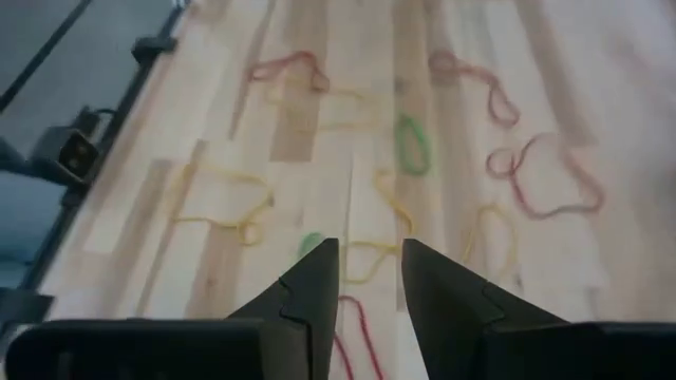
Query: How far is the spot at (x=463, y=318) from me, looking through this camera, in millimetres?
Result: ~66 mm
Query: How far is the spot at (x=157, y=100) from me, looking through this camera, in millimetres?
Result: ~426 mm
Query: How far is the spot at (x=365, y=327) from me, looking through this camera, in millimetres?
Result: ~275 mm
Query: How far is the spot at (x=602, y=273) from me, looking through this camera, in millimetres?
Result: ~287 mm
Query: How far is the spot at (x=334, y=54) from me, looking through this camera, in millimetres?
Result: ~454 mm
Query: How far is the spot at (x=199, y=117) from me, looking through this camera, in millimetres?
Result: ~407 mm
